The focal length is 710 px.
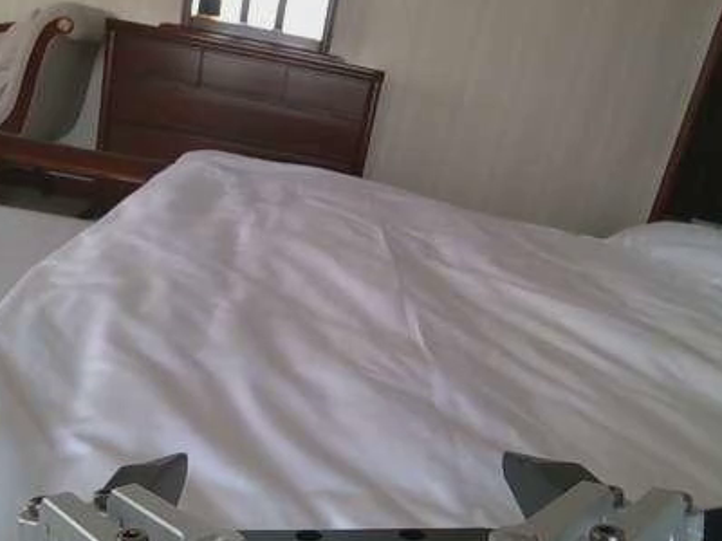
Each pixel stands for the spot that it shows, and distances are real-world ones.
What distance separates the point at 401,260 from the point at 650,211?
123.72 inches

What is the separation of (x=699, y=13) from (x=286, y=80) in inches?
80.77

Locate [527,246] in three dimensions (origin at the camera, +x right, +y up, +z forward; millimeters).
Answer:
(306, 43, 1342)

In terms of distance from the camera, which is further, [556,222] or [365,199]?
[556,222]

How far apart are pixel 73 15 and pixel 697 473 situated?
8.842 feet

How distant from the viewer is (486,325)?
0.84 meters

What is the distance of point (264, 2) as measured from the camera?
333.7 centimetres

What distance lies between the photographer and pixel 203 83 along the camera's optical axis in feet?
9.76

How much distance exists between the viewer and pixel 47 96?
2798 millimetres

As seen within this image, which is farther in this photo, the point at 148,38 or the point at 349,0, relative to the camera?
the point at 349,0

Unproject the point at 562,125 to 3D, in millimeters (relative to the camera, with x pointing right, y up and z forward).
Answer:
(993, 718, 3652)

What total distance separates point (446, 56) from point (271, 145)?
1.03 m

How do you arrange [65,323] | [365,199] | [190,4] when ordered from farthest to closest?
[190,4]
[365,199]
[65,323]

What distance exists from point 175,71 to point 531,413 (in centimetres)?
266.3

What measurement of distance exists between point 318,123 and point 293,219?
2.02m

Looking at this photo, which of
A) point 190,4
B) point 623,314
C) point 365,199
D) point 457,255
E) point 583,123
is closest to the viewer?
point 623,314

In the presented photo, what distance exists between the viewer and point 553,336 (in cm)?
86.4

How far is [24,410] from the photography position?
0.45 m

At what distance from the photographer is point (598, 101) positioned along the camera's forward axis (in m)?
3.64

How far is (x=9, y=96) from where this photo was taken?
8.735 feet

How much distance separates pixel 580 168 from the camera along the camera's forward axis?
12.210ft

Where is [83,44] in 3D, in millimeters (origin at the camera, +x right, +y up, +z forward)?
(-1116, 912, 2831)

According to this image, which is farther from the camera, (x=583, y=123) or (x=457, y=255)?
(x=583, y=123)
